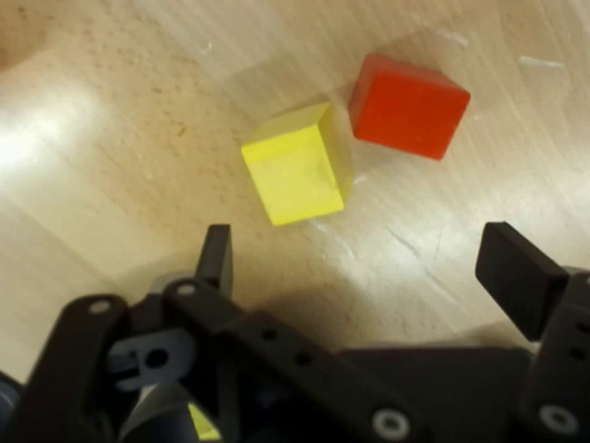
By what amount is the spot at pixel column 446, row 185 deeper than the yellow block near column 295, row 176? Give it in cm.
~3.9 centimeters.

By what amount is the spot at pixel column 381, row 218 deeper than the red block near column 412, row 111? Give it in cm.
~6.6 centimeters.

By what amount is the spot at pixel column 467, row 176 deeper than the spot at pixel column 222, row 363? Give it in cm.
~13.0 centimeters.

